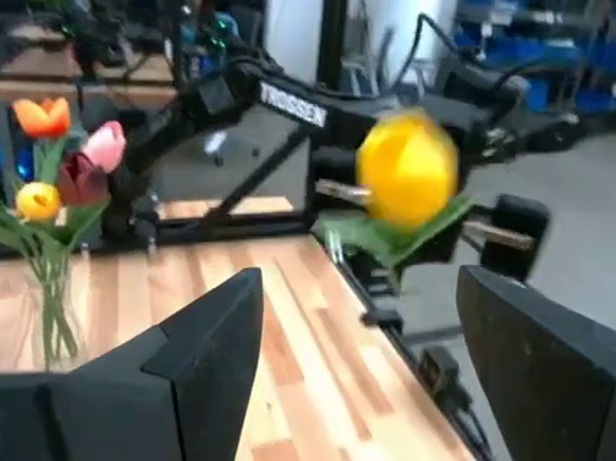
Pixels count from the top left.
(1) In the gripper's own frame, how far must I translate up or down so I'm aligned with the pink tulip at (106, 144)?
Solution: Move 33mm down.
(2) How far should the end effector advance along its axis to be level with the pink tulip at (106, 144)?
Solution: Roughly 304mm ahead of the tips.
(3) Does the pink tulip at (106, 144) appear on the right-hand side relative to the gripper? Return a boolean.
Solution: False
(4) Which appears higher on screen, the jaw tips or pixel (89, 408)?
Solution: The jaw tips are higher in the photo.
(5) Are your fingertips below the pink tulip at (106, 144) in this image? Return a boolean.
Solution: True.
